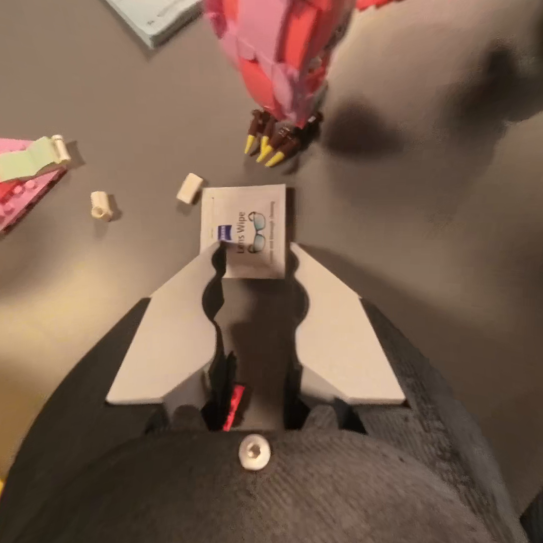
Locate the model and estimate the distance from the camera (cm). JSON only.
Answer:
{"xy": [269, 36], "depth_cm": 8.3}

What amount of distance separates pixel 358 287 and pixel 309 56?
11.4 cm

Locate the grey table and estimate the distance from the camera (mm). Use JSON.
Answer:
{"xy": [79, 87], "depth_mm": 157}

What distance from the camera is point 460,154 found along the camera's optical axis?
16.9 cm

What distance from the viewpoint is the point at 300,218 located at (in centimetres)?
16.0

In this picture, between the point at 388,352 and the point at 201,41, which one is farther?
the point at 201,41

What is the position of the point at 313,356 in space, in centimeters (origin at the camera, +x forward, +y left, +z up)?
(7.4, -1.1, -2.4)

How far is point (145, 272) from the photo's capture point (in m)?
0.152

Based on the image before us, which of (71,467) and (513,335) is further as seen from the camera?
(513,335)

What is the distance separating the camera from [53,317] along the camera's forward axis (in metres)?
0.146

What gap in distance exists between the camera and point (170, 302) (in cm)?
9.0

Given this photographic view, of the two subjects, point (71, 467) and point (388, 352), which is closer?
point (71, 467)

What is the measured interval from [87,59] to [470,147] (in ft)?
0.799

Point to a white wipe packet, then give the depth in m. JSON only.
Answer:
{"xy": [249, 223], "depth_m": 0.153}

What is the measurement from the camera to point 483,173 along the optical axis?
16.9 cm

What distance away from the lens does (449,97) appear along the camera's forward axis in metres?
0.171

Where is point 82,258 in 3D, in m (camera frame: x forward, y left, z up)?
(0.150, 0.112, 0.008)

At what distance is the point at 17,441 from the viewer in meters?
0.139

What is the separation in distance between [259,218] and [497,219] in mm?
144

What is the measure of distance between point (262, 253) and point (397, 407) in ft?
0.343
